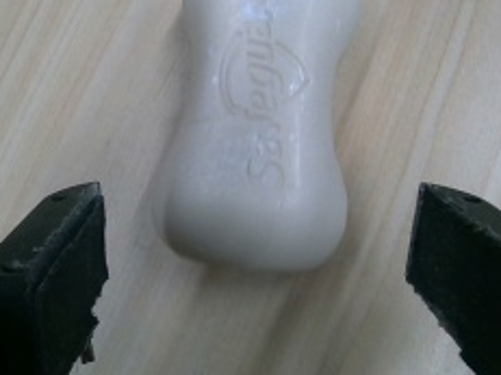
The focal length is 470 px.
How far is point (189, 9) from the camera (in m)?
0.133
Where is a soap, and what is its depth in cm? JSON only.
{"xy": [261, 105], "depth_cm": 11.7}
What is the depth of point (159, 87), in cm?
15.6
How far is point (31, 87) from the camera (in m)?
0.162
